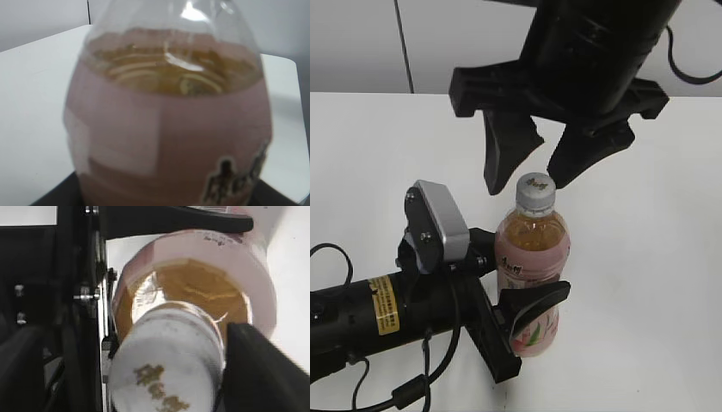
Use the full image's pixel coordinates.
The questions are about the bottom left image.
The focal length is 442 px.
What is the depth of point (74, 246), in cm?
19.8
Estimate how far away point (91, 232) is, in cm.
20.6
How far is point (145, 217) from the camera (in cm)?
19.8
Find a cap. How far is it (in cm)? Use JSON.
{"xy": [166, 384], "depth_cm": 11.4}
